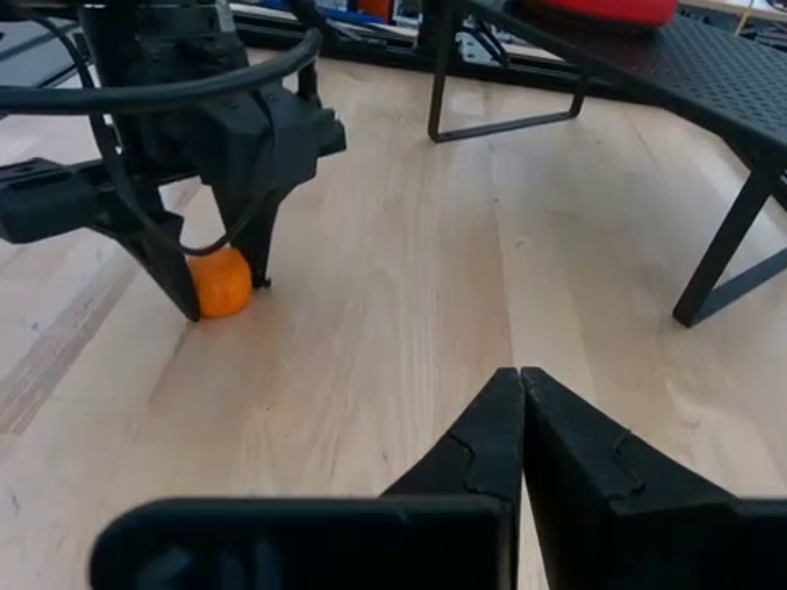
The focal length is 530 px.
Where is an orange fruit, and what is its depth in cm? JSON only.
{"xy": [220, 269], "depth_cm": 29.8}
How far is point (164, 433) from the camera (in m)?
0.249
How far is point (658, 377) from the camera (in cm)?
32.7
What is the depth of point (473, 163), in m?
0.508
